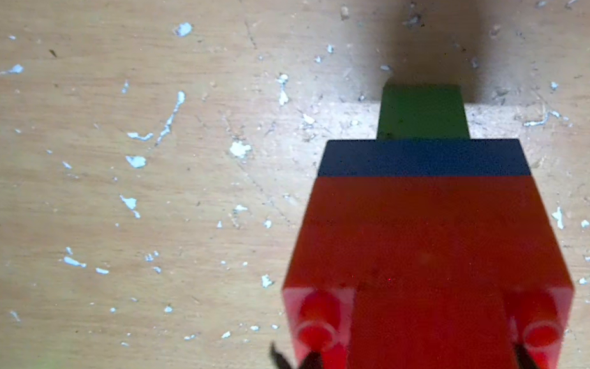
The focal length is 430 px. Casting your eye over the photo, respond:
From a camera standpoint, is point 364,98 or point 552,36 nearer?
point 552,36

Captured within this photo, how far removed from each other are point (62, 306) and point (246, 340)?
10.4cm

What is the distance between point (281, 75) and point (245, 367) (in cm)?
19.0

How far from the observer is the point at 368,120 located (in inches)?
6.86

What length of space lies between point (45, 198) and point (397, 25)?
0.619ft

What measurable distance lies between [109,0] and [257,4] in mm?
56

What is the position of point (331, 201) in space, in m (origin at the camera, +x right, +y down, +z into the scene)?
(0.010, 0.004, 0.114)

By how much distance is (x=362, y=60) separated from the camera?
16.1 centimetres

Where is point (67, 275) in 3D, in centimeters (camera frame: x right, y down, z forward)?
(-11.6, 4.3, 27.6)

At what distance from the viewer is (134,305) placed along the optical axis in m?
0.280

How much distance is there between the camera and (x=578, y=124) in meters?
0.152

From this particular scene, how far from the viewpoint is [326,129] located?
0.598ft

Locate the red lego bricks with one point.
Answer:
(423, 236)

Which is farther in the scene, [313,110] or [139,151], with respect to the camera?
[139,151]

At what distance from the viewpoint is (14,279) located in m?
0.288

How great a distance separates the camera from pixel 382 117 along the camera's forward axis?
148 millimetres

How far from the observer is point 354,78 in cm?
16.6

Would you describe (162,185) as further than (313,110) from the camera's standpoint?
Yes
